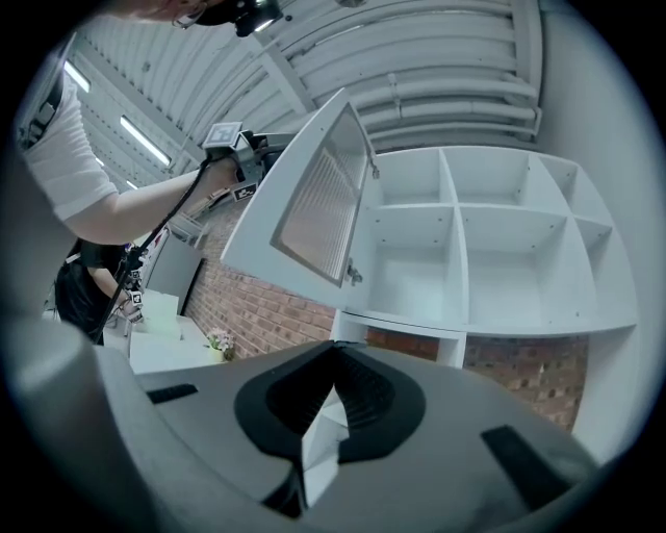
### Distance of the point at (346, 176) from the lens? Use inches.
15.1 in

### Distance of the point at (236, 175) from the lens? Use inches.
9.8 in

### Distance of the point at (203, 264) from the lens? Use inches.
65.4 in

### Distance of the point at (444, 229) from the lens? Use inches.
17.9 in

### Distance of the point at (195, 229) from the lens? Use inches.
82.7 in

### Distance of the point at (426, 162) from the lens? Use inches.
21.3 in

